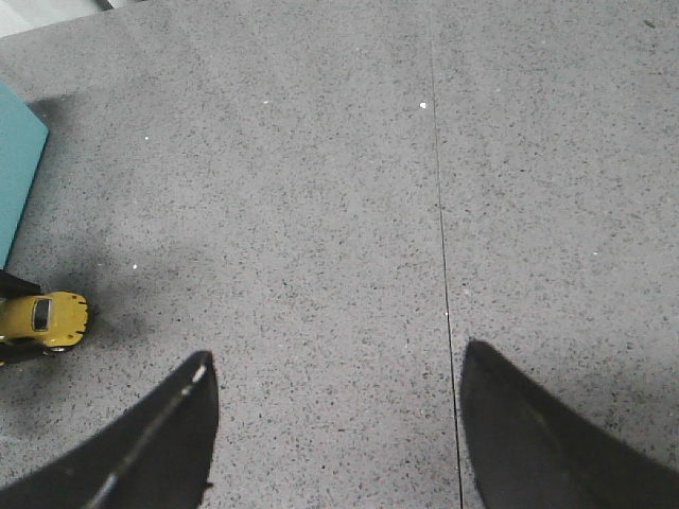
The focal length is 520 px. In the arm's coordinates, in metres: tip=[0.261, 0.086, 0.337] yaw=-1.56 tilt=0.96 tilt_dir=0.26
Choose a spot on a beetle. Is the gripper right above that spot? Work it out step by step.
Beetle: pixel (41, 317)
Where the gripper would land: (481, 495)
Gap right in the image: about -0.299 m
Gap up in the image: about 0.130 m
Image right, in the arm's axes = (cos(yaw), sin(yaw)) = (cos(-1.56), sin(-1.56)) = (0.011, -1.000)
Image up, in the arm's axes = (-sin(yaw), cos(yaw)) = (1.000, 0.011)
Move = gap right * image right + gap up * image up = -0.299 * (0.011, -1.000) + 0.130 * (1.000, 0.011) = (0.127, 0.300) m
Target = tip + move = (0.261, 0.086) + (0.127, 0.300) = (0.388, 0.386) m
Distance to move = sqrt(0.127^2 + 0.300^2) = 0.326 m
Lined up (within 0.02 m)? 0.326 >= 0.02, so no
